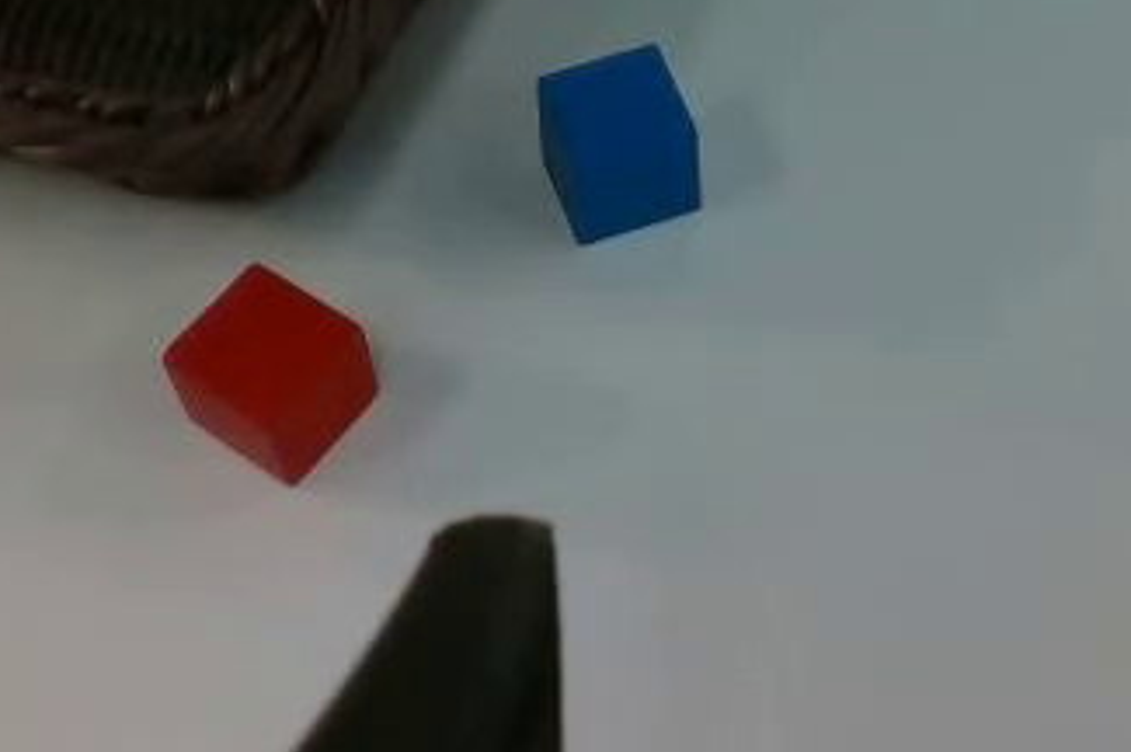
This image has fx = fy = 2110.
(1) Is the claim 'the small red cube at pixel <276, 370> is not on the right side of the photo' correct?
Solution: yes
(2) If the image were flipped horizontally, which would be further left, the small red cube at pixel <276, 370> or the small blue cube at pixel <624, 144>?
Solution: the small blue cube
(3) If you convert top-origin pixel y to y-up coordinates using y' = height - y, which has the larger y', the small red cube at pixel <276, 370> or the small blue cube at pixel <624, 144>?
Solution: the small blue cube
